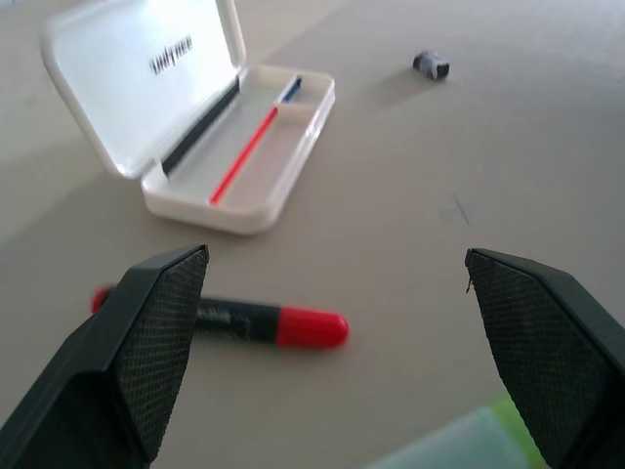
| the surface at (139, 273) distance to camera | 8 cm |
| camera depth of the red marker near (238, 324) | 17 cm |
| the surface at (399, 113) camera range | 32 cm |
| depth reading for the surface at (561, 424) | 7 cm |
| farther one between the surface at (217, 33) and the surface at (245, 332) | the surface at (217, 33) |
